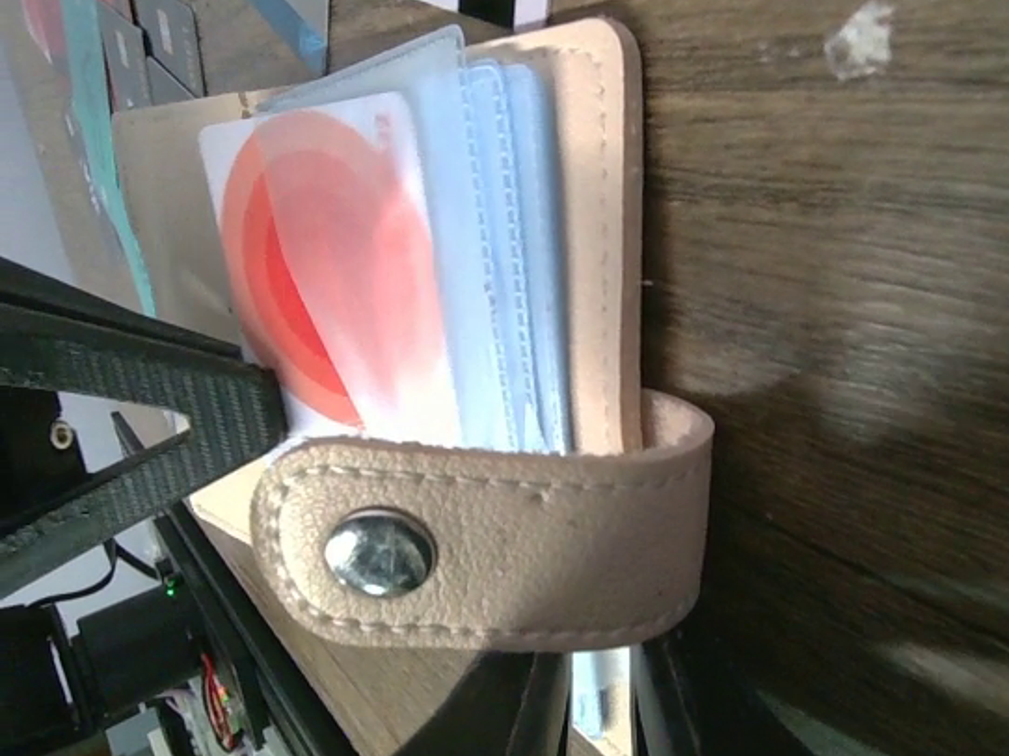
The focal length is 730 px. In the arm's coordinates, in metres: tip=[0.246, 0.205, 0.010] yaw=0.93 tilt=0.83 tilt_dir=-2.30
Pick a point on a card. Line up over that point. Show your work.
Card: at (168, 19)
Spot straight below the gripper: (643, 596)
Offset right in the image ≈ -0.183 m
Offset up in the image ≈ 0.083 m
Image right, in the arm's axes = (cos(yaw), sin(yaw)) = (cos(0.93), sin(0.93)) = (0.598, 0.802)
Image up, in the arm's axes = (-sin(yaw), cos(yaw)) = (-0.802, 0.598)
Move = offset right · image right + offset up · image up = -0.183 · (0.598, 0.802) + 0.083 · (-0.802, 0.598) = (-0.176, -0.097) m
New position = tip + move = (0.246, 0.205) + (-0.176, -0.097) = (0.070, 0.108) m
Distance to move = √((-0.176)² + (-0.097)²) = 0.201 m
Lined up to begin with (within 0.02 m)? 0.201 ≥ 0.02, so no
